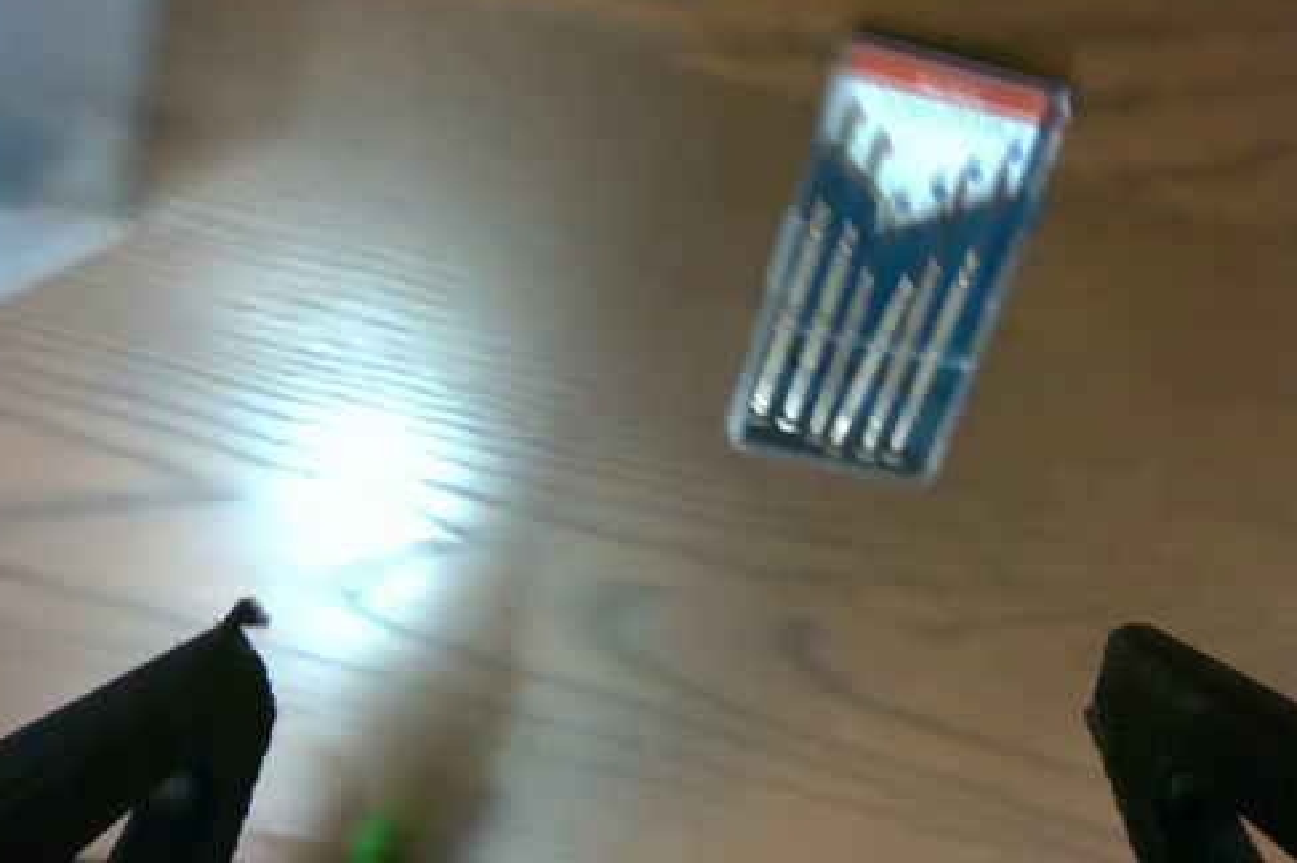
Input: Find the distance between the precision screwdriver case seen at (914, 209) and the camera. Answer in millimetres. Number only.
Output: 269
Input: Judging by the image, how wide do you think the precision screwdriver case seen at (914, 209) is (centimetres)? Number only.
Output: 7.6
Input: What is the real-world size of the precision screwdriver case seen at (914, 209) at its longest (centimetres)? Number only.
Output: 13.5
